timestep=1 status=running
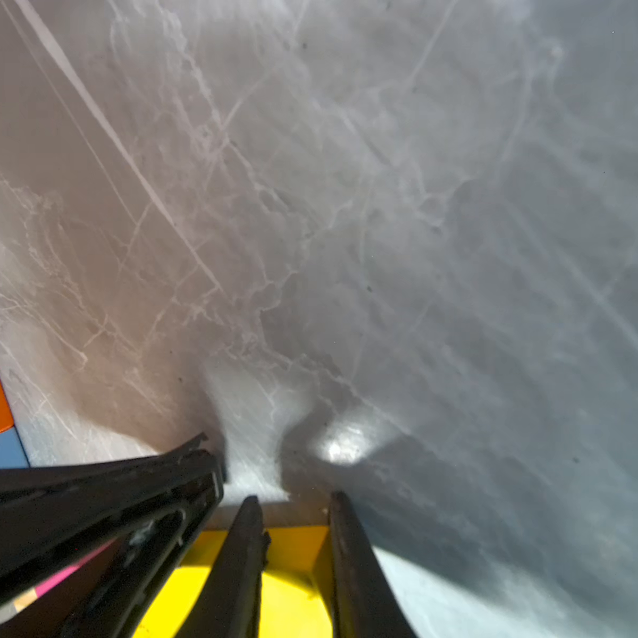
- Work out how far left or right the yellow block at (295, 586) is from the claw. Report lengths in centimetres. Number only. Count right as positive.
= -0.1
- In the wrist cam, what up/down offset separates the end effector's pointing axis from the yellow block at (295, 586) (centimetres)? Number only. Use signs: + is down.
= 1.0
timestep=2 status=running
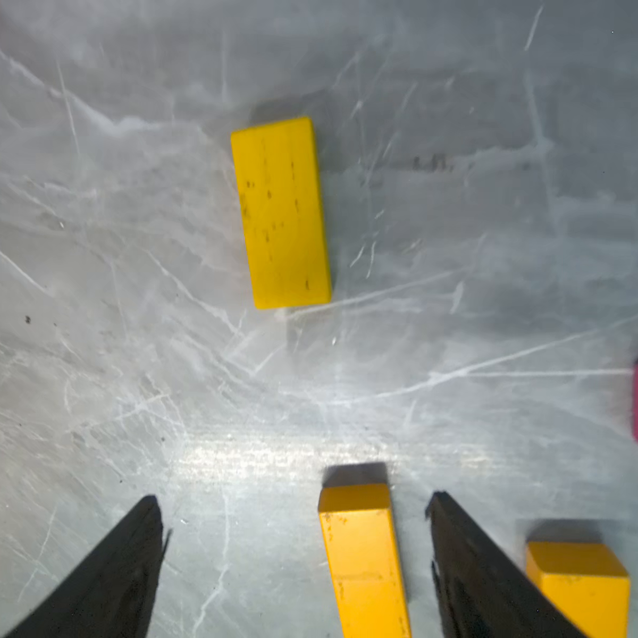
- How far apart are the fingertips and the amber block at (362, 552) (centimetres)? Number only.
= 7.2
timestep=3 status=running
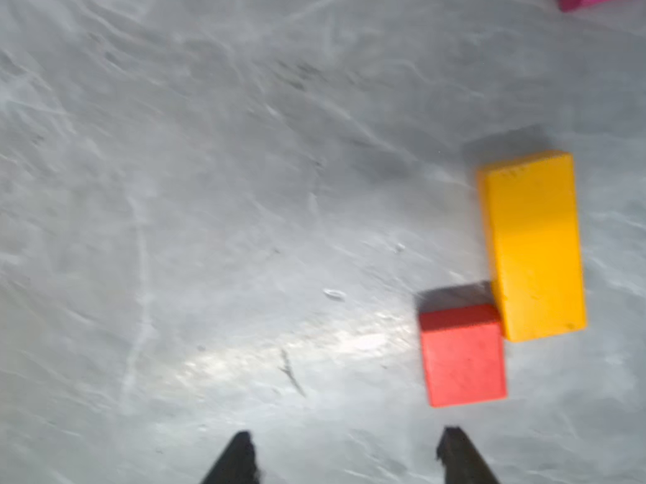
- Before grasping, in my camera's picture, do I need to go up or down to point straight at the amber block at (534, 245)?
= up
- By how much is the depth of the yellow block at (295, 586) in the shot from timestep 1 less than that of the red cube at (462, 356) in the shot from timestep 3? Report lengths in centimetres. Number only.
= 6.7
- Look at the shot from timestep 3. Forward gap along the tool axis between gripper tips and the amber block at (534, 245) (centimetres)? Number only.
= 6.4
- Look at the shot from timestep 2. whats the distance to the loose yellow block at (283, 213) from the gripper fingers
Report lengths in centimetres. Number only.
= 8.9
